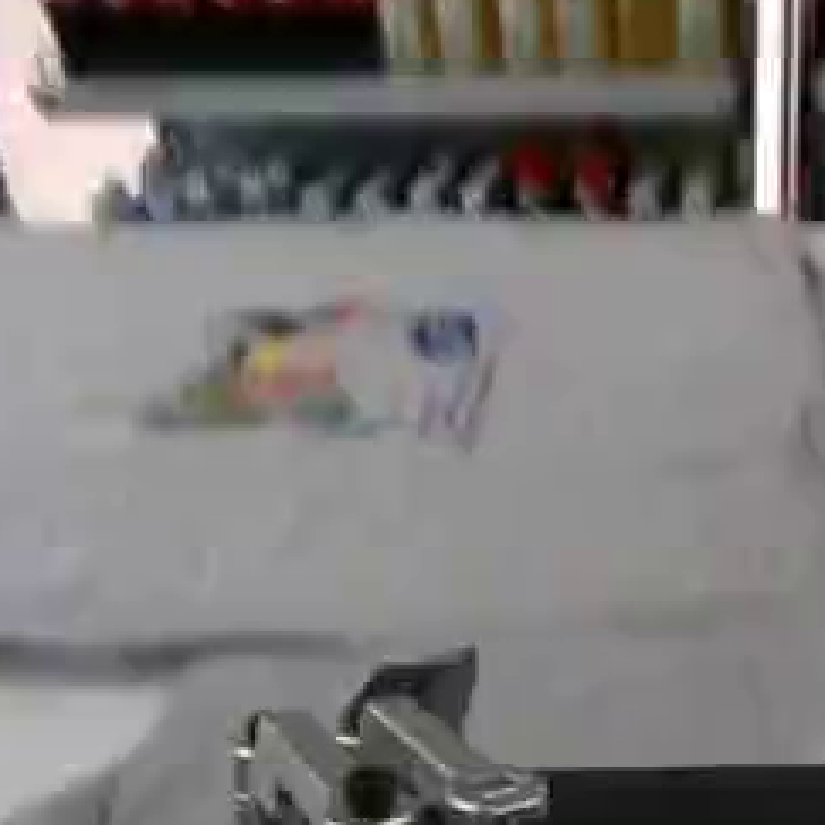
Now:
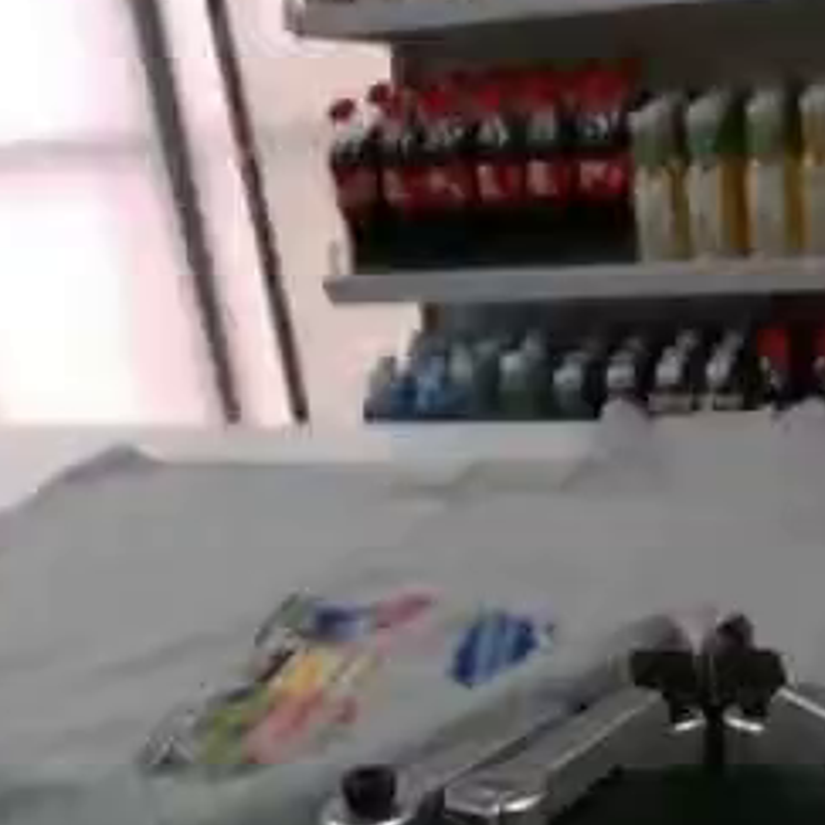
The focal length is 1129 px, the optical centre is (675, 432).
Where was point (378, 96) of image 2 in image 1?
out of view
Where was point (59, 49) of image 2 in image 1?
out of view
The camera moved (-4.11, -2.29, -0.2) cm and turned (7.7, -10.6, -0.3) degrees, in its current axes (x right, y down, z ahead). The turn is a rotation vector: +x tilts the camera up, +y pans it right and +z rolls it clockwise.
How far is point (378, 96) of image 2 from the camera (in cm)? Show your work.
In image 1: out of view, so can't triangulate
Depth ~ 159.2 cm
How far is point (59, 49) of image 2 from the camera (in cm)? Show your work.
In image 1: out of view, so can't triangulate
Depth ~ 228.6 cm
